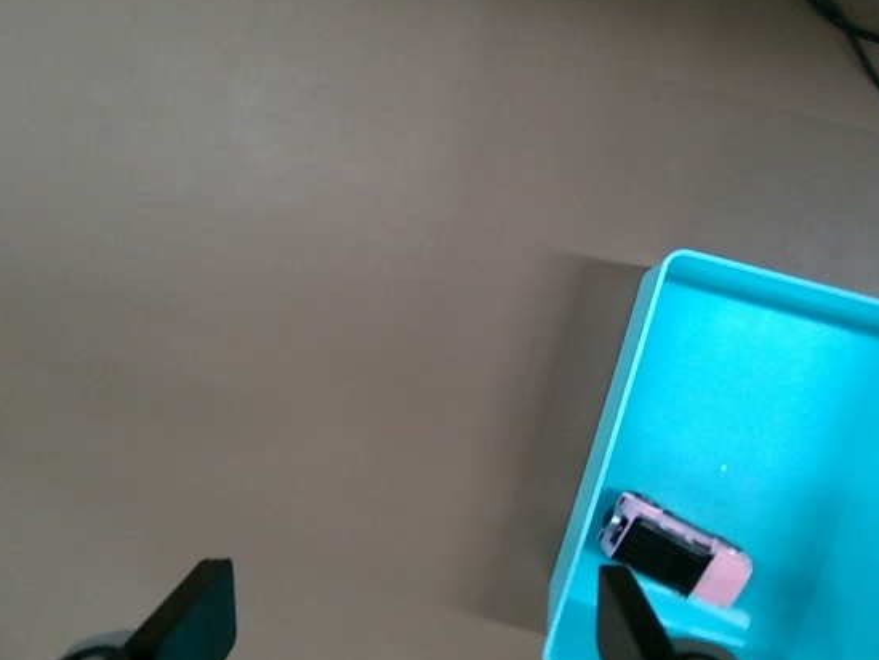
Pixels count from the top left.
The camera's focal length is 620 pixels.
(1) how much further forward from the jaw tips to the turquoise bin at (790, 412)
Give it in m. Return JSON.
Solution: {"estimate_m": 0.343}
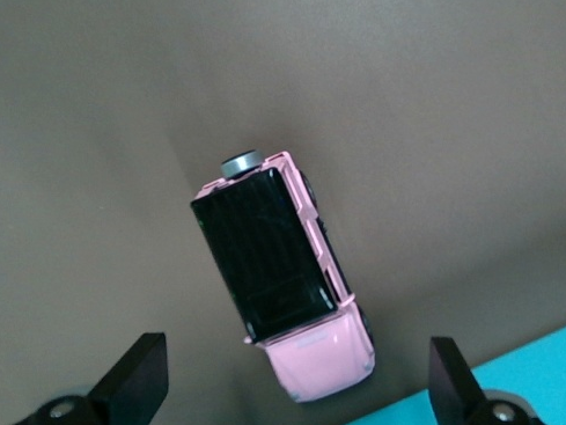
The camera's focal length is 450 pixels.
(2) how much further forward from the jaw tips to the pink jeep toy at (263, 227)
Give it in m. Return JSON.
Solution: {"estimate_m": 0.038}
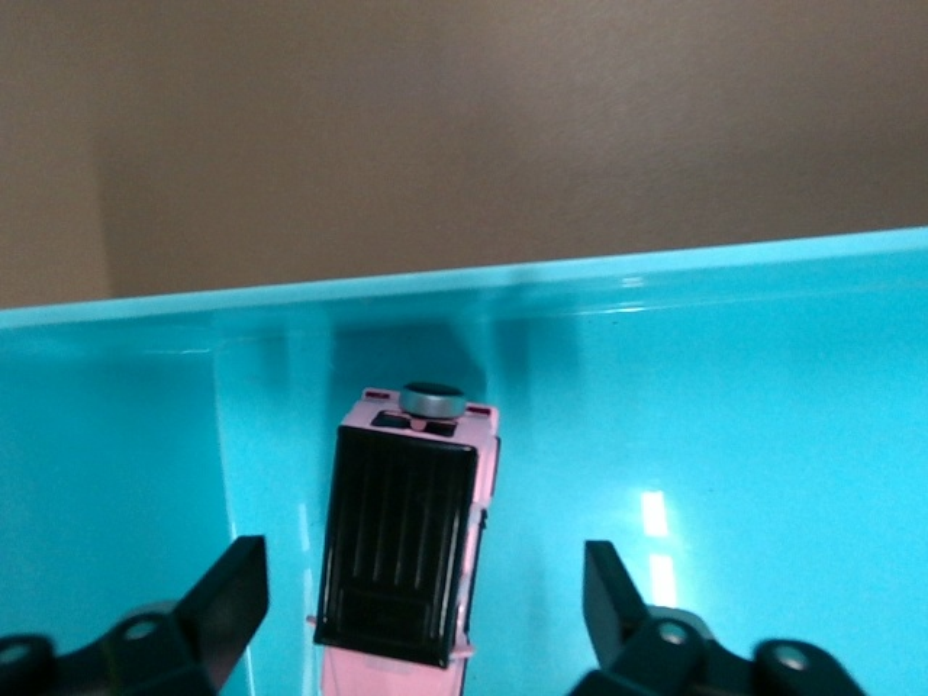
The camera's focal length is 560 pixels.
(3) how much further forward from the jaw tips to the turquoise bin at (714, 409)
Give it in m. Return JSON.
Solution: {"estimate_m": 0.042}
